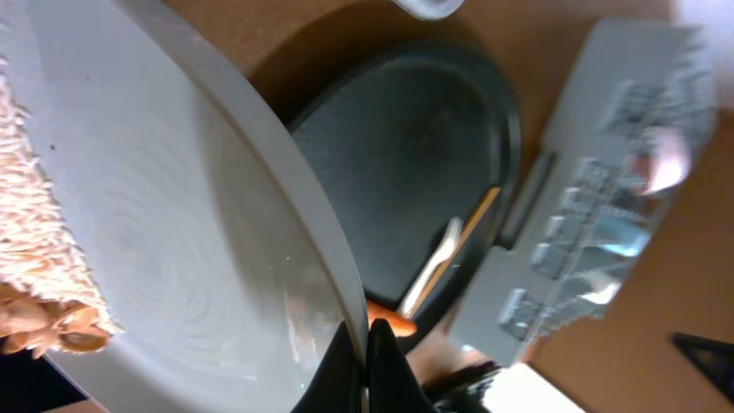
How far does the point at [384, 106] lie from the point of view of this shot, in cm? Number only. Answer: 28.3
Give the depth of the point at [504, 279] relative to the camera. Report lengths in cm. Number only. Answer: 51.5
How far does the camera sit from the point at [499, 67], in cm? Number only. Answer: 36.6
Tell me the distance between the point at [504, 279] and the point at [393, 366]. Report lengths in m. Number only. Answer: 0.488
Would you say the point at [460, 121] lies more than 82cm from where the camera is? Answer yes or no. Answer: No.
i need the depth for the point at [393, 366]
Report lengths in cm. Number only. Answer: 6.8
